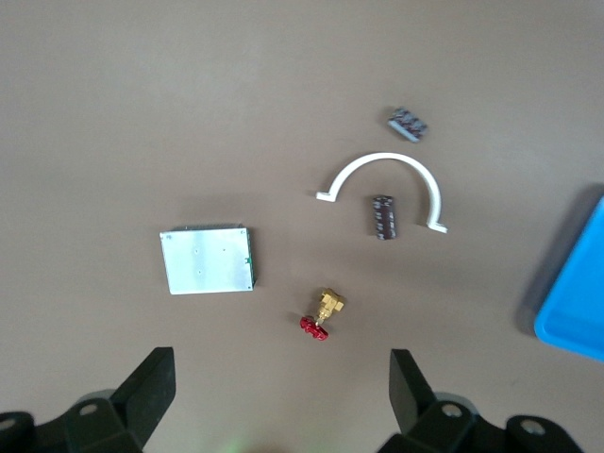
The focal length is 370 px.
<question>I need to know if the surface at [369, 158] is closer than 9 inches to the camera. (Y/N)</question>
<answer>N</answer>
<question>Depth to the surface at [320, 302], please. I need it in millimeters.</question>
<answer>It's roughly 602 millimeters from the lens.</answer>
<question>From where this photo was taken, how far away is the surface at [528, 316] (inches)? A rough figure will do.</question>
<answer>Somewhere near 24 inches.</answer>
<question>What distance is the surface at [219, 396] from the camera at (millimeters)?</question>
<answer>It's 652 millimeters away.</answer>
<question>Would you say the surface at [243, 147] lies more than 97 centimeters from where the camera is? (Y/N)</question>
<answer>N</answer>
